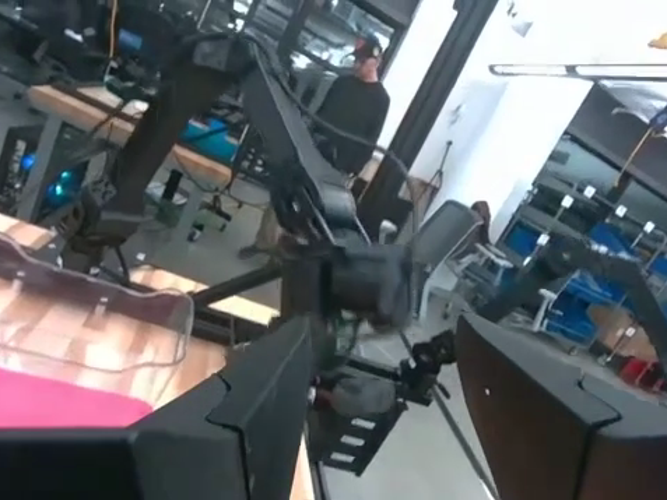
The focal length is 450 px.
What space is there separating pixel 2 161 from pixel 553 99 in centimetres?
429.5

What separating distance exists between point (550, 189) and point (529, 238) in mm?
577

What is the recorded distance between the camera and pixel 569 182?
483.5 cm

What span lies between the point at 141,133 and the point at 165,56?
4.16 inches

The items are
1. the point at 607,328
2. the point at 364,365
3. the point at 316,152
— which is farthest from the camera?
the point at 607,328

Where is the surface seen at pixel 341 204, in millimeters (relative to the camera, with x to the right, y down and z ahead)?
(9, -45, 448)

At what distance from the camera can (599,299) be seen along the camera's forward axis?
4.988 meters

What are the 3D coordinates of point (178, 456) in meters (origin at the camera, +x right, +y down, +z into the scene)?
(-0.013, 0.018, 0.039)

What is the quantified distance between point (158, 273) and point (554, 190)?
4912 mm

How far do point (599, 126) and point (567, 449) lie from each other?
5.503 meters

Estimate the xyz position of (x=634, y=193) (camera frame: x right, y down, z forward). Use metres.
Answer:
(3.196, -0.602, 4.672)

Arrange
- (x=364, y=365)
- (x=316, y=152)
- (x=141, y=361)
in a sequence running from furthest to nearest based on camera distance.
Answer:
(x=364, y=365), (x=141, y=361), (x=316, y=152)

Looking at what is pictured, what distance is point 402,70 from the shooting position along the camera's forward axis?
429.8 cm

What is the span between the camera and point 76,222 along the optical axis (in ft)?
2.064

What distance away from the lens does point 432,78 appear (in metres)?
0.643

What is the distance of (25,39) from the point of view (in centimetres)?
431.3

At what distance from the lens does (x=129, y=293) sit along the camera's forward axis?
0.676 m

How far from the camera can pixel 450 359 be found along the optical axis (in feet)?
2.720

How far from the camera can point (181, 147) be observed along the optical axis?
195.5 centimetres

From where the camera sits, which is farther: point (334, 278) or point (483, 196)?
point (483, 196)

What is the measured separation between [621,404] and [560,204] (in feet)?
17.745

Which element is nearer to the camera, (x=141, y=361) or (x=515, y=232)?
(x=141, y=361)

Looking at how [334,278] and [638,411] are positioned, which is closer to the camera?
[638,411]
